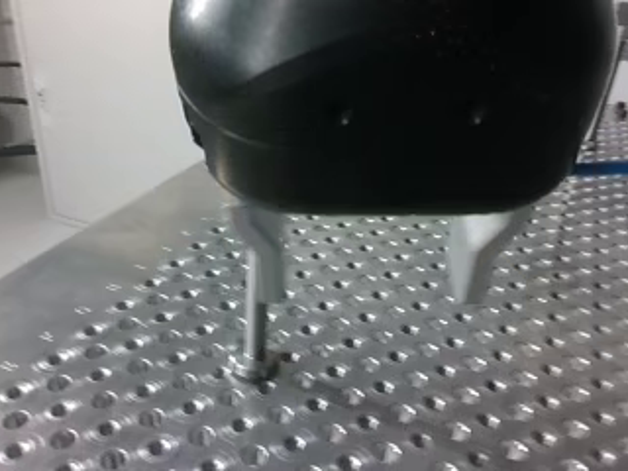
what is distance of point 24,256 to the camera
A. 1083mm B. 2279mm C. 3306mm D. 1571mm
D
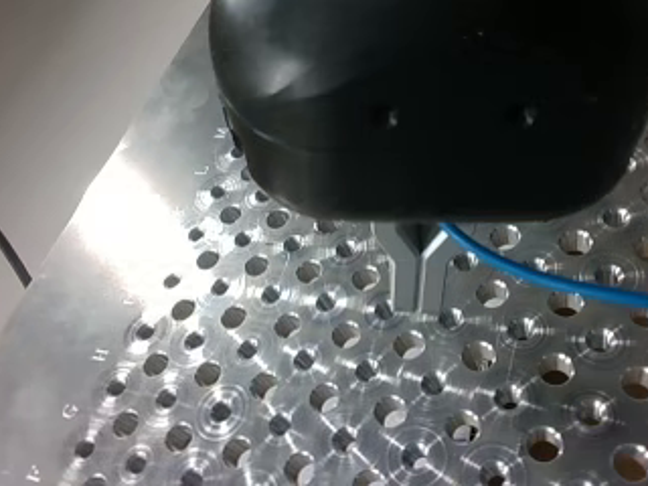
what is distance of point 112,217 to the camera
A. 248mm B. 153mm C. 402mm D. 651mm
A
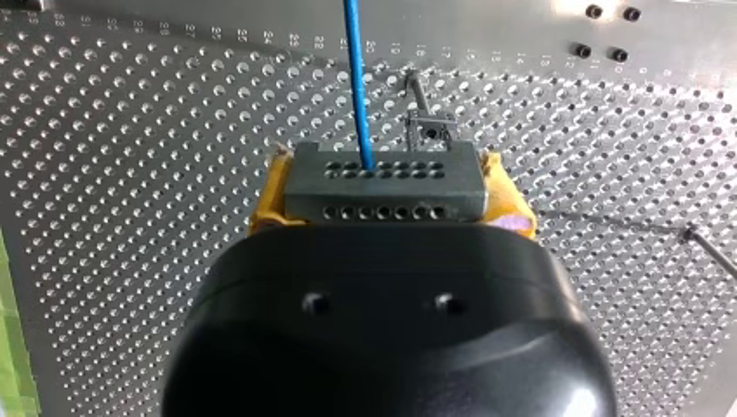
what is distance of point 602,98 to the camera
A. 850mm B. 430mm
B
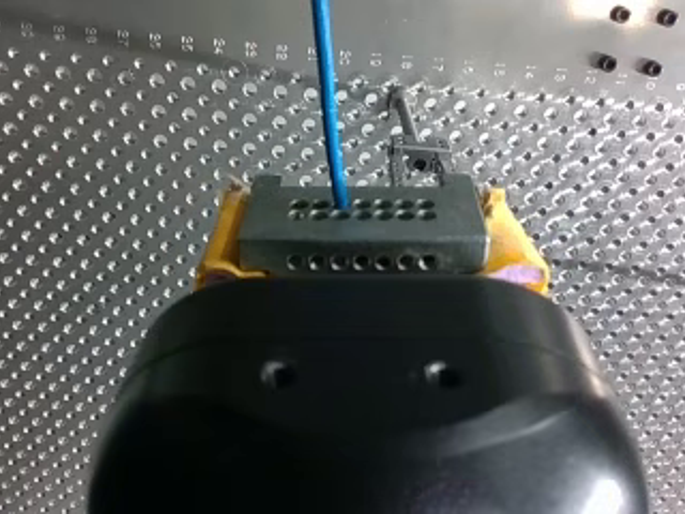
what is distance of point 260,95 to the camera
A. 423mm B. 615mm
A
